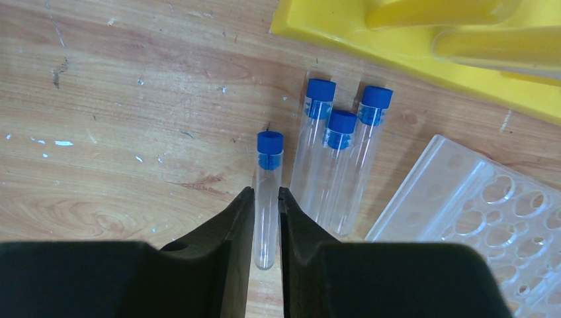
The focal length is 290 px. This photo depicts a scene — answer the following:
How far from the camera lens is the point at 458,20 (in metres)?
0.07

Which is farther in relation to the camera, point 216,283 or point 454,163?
point 454,163

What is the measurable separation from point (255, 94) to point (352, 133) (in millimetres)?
51

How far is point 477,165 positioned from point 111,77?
0.19m

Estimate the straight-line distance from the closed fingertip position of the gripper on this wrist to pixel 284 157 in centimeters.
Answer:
2.2

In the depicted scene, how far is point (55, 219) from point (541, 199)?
0.28 metres

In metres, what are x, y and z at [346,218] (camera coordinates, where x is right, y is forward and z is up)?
(0.040, 0.163, -0.035)

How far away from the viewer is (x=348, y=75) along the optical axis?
13.5 cm

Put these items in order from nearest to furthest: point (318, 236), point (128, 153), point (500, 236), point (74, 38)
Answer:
point (318, 236) → point (74, 38) → point (128, 153) → point (500, 236)

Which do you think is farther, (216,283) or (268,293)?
(268,293)

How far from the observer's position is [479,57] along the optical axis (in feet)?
0.30

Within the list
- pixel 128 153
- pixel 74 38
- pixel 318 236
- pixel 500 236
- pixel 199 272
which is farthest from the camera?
pixel 500 236

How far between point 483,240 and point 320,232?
0.471ft

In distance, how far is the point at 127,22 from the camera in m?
0.12

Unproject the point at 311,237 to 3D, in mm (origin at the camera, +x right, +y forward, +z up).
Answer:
(10, 82, -23)

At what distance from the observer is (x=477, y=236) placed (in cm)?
17.1

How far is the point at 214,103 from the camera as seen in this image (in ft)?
0.45

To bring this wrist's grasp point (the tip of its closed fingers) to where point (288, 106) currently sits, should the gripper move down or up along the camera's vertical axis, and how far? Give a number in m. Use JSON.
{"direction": "up", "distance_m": 0.044}

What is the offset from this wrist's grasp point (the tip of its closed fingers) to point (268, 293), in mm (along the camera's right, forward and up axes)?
(0, 39, -71)

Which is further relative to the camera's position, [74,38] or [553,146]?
[553,146]

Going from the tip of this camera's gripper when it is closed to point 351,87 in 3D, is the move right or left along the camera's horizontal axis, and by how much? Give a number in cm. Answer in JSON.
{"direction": "right", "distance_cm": 4.1}

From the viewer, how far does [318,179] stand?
0.15 metres

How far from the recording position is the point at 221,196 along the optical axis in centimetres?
15.8

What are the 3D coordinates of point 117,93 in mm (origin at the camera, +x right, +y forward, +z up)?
(-77, 136, 30)

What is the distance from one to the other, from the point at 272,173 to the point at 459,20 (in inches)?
4.02

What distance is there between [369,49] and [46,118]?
0.16 metres

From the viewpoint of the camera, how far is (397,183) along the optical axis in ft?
0.52
